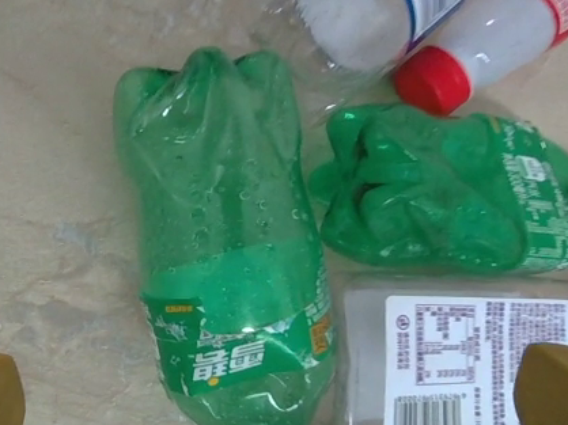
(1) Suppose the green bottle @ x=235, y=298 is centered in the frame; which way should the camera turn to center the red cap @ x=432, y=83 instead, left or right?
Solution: Right
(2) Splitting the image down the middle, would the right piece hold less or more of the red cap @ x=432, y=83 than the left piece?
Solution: More
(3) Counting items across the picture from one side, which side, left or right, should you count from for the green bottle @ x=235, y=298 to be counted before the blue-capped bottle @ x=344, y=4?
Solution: Left
